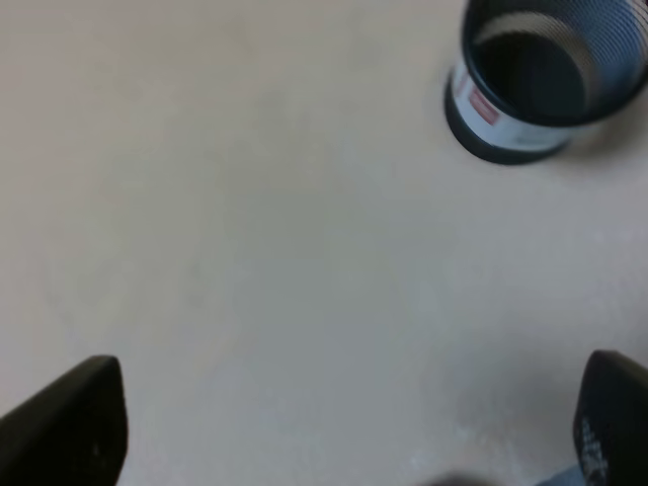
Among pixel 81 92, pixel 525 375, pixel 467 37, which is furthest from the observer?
pixel 81 92

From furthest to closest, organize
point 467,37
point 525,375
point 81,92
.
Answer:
point 81,92, point 525,375, point 467,37

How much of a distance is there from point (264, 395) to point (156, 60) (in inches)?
8.69

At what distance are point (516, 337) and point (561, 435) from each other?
0.197 feet

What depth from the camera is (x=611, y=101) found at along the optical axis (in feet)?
0.968

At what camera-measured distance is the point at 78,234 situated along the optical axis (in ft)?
1.271

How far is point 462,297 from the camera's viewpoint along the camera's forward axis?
14.45 inches

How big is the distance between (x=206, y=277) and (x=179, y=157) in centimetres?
7.8

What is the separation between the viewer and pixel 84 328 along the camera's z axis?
0.381 metres

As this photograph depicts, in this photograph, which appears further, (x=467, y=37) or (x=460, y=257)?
(x=460, y=257)

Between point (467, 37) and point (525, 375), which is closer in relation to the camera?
point (467, 37)

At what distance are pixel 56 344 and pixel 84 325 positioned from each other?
0.068ft

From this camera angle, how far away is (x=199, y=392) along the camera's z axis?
372mm

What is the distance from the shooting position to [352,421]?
0.365 m

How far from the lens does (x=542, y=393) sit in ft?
1.178

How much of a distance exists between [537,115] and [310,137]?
0.470ft

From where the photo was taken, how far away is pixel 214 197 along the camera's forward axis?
1.258 feet

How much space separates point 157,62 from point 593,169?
0.277m

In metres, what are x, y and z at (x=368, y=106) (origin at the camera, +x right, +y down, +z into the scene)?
(0.028, -0.082, 0.382)

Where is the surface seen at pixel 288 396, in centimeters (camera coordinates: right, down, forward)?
(-2.1, 9.4, 36.9)

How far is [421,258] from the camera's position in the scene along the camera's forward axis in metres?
0.371

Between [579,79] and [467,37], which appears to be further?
[579,79]

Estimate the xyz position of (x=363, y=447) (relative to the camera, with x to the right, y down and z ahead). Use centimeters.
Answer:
(2.4, 12.2, 36.3)
